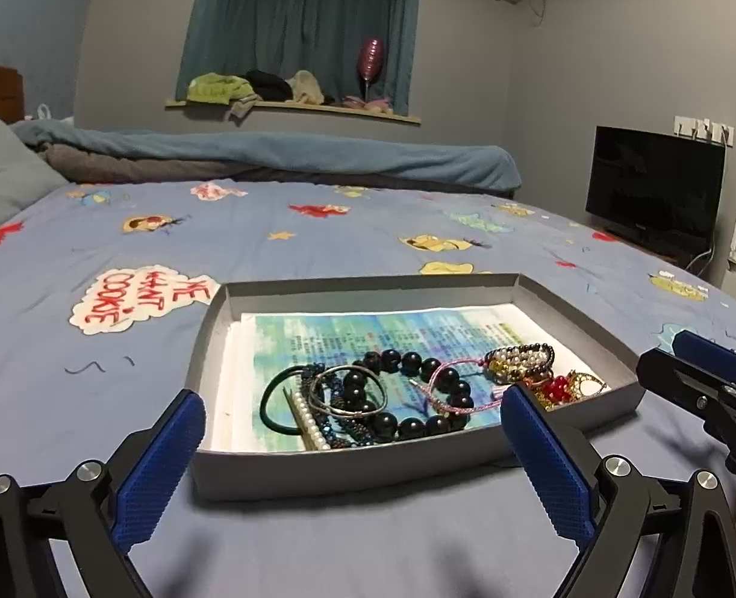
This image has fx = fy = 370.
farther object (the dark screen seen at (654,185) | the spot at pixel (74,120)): spot at pixel (74,120)
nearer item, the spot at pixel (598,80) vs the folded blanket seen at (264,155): folded blanket seen at (264,155)
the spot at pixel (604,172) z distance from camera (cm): 142.0
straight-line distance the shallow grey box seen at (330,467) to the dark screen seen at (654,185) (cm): 168.2
